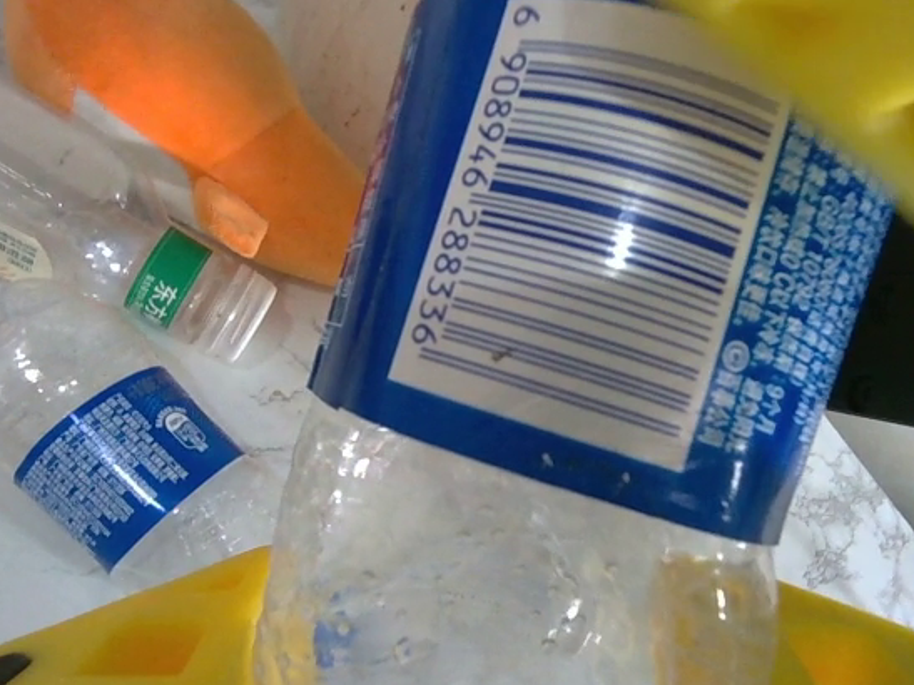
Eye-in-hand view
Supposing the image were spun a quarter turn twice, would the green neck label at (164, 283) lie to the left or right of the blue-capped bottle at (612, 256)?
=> right
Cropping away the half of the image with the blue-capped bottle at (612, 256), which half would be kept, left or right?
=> left
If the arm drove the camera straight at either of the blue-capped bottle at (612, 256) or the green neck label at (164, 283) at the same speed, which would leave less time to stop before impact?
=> the blue-capped bottle
